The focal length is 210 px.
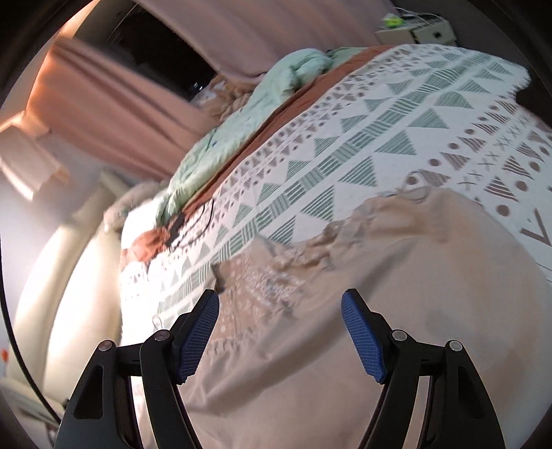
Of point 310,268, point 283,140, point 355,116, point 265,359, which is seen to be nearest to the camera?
point 265,359

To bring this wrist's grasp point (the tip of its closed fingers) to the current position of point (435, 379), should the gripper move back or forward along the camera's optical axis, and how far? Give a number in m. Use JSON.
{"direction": "back", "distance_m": 0.076}

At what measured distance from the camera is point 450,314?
12.7cm

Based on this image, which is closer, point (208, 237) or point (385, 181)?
point (385, 181)

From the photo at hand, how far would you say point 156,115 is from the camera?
1000 mm

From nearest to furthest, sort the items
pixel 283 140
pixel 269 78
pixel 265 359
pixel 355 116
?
pixel 265 359, pixel 355 116, pixel 283 140, pixel 269 78

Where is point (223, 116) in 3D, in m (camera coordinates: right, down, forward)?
(-0.331, -0.741, 1.096)

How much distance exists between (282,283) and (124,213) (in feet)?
4.119

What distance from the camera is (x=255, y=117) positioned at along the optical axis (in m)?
0.814

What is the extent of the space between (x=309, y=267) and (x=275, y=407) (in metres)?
0.174

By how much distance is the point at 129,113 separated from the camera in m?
0.947

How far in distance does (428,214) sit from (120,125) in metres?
1.673

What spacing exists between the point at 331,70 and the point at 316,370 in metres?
0.960

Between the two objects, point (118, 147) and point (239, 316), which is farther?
point (118, 147)

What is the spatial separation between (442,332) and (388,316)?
0.178ft

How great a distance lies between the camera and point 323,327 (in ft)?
0.667

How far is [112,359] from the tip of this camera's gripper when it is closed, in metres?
0.100

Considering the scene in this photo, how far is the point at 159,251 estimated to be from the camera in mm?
849

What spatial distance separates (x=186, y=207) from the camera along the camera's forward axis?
2.828 ft

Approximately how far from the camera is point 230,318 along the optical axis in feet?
1.025

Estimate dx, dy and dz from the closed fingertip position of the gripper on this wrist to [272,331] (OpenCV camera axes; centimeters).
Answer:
(-0.9, 7.4, 11.5)

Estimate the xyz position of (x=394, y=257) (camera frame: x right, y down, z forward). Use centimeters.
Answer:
(11.3, 1.6, 18.7)

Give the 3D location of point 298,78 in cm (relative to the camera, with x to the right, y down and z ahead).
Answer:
(7.9, -65.6, 68.3)

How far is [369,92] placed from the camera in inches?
14.86

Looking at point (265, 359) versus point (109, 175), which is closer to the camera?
point (265, 359)

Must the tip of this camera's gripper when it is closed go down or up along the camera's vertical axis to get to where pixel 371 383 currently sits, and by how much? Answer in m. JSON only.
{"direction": "down", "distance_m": 0.087}

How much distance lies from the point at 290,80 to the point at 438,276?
863 mm
